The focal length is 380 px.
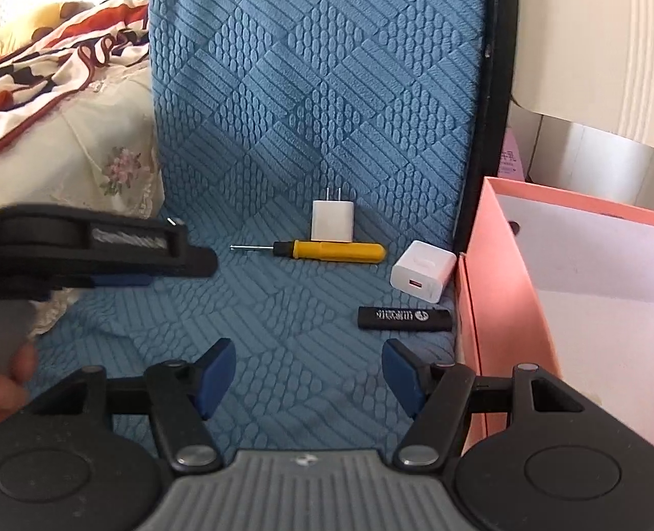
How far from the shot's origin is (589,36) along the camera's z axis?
0.205 m

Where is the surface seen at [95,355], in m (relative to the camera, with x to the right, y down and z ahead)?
(-0.196, 0.077, 0.271)

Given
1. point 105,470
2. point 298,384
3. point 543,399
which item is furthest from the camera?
point 298,384

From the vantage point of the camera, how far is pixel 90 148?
34.7 centimetres

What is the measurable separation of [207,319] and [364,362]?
141 mm

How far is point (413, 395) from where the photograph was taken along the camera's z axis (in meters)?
0.093

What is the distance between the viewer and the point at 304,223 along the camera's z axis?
1.228 ft

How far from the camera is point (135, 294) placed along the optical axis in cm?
33.7

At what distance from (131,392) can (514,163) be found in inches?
50.62

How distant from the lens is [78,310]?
1.012 ft

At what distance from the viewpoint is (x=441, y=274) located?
33.4cm

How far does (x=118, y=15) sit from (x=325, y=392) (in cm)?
114.5

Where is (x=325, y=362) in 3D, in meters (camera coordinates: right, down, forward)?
(-0.001, 0.075, 0.288)

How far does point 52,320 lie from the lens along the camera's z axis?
0.292m

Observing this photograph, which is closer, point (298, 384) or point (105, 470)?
point (105, 470)

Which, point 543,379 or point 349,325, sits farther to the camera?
point 349,325

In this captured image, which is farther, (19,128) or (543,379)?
(19,128)

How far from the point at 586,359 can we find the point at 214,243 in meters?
0.396

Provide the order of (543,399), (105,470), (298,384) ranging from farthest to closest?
(298,384), (543,399), (105,470)

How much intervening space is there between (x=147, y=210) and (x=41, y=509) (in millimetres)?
430

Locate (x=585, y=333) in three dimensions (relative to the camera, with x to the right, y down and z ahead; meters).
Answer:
(0.249, 0.066, 0.297)

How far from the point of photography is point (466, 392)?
79mm

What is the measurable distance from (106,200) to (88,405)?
392mm
